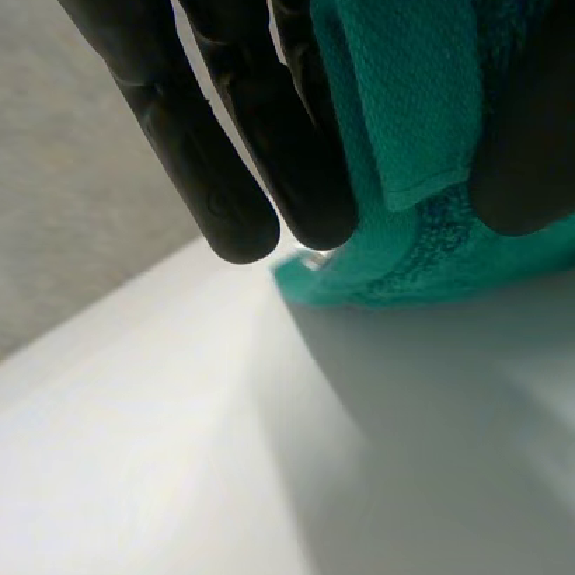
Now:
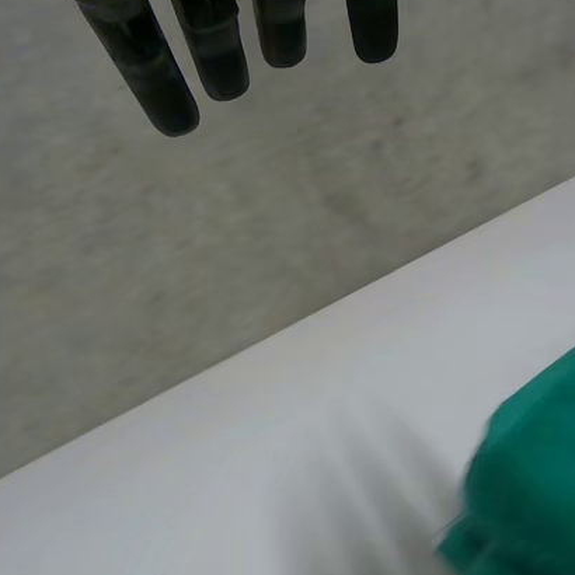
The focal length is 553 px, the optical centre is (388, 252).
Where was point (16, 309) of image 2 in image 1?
[23, 163]
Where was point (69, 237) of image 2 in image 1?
[67, 81]
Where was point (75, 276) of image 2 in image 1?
[80, 125]
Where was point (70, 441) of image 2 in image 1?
[103, 298]
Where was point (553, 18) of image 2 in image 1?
out of view
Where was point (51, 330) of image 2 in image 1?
[64, 184]
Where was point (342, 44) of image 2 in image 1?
out of view
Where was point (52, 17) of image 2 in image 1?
out of view
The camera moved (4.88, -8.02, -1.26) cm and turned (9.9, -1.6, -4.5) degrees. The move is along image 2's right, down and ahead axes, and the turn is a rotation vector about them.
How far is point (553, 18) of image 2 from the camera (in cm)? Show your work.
In image 1: out of view, so can't triangulate
Estimated depth: about 73.7 cm
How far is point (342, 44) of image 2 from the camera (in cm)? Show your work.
In image 1: out of view, so can't triangulate
Estimated depth: about 64.6 cm
